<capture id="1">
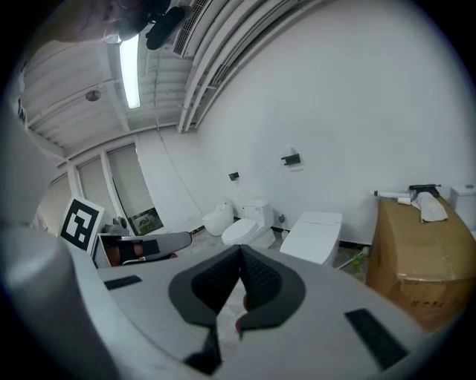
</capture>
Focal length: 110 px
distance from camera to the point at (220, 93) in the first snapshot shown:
1.6 meters
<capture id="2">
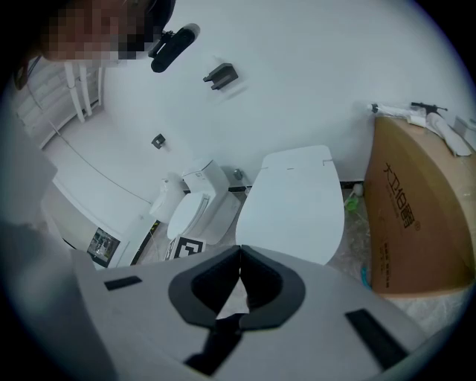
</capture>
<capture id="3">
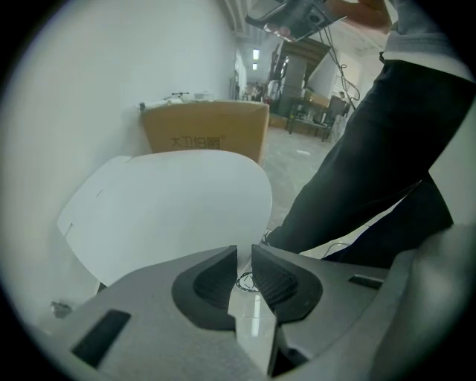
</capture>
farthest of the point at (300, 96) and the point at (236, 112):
The point at (300, 96)
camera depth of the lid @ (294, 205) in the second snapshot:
0.4 meters
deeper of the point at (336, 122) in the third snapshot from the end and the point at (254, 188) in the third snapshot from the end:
The point at (254, 188) in the third snapshot from the end
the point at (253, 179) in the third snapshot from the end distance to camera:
1.7 meters
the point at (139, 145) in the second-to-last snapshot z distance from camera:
1.5 meters
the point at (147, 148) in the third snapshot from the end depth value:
2.0 meters
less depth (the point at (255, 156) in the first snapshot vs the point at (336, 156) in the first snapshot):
The point at (336, 156) in the first snapshot
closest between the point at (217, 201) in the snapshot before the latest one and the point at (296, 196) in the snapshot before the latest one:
The point at (296, 196) in the snapshot before the latest one
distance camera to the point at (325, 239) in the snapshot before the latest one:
0.3 meters
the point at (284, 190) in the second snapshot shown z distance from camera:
0.5 meters
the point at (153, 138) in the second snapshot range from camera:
1.2 meters
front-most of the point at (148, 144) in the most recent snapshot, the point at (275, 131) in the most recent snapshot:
The point at (148, 144) in the most recent snapshot
